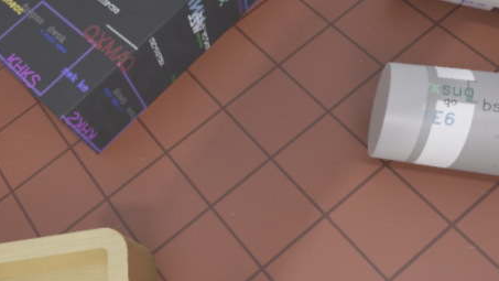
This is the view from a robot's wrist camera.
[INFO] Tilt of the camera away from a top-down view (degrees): 25°
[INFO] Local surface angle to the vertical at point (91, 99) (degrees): 1°
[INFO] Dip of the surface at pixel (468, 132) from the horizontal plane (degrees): 42°
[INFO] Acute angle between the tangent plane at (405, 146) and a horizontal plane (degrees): 69°
